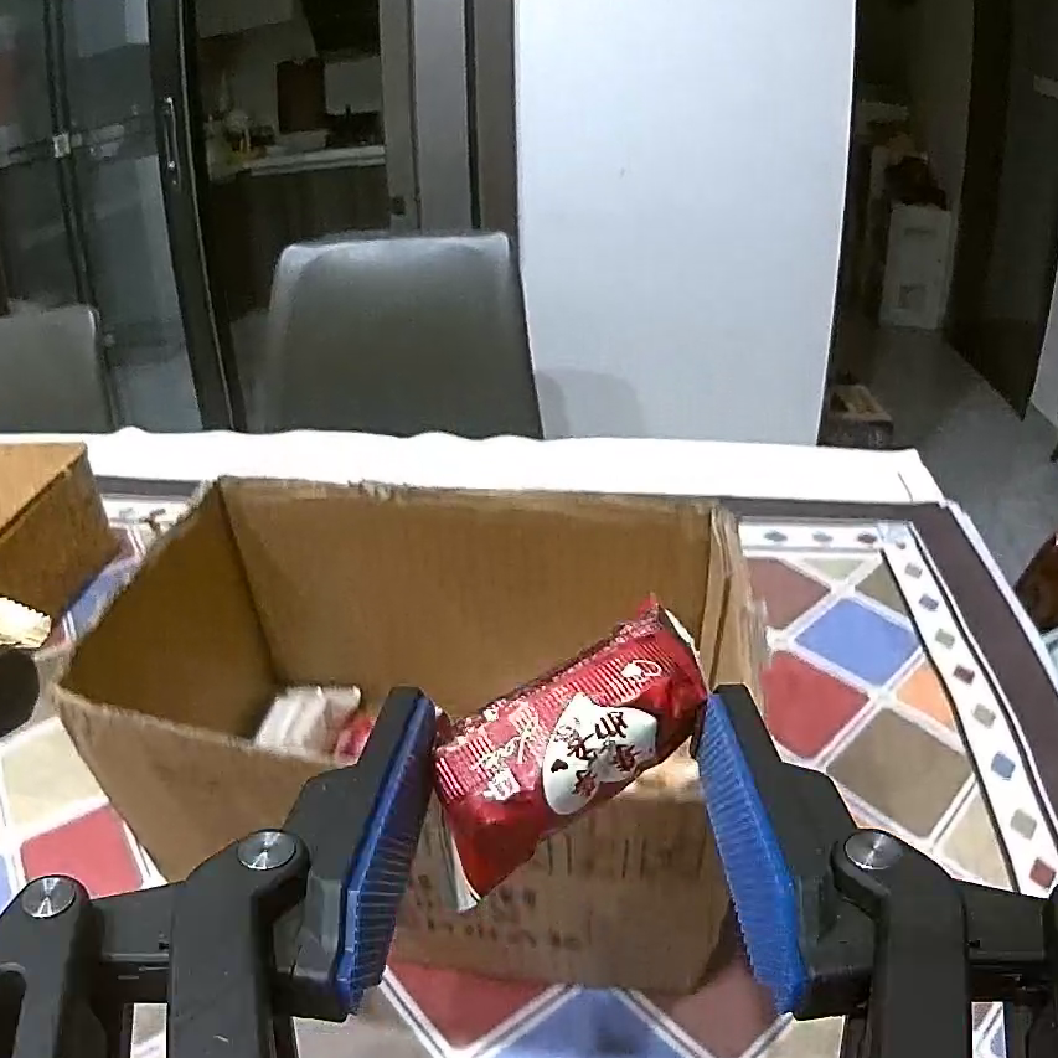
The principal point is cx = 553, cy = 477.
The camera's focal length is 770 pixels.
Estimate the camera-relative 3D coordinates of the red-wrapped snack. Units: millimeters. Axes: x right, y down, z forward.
(0, 37, 115)
